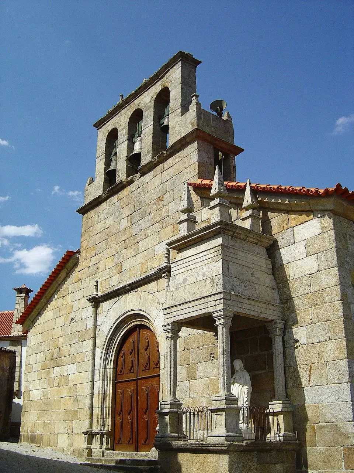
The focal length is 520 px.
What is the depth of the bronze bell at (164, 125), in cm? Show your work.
Opposite edges: (166, 115), (165, 133)
Actual size ~ 37.3 cm
Apparent size = sqrt((166 - 165)**2 + (133 - 115)**2) = 18 px
Distance = focal length * actual size / apparent size = 520 * 37.3 / 18 = 1077.6 cm
